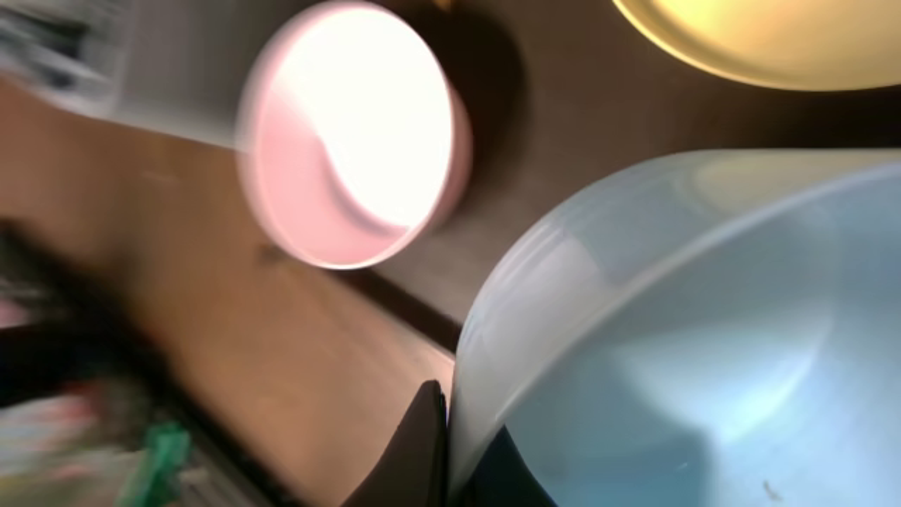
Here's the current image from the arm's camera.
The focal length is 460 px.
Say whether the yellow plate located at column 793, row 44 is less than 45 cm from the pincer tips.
yes
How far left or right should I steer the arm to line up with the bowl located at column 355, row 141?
left by 5.2 cm
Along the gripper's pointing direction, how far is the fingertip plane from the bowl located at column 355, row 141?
about 18.4 cm
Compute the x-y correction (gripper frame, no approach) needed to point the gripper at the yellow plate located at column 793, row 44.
right by 12.9 cm, up by 7.1 cm
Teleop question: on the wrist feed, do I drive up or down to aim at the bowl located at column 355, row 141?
up
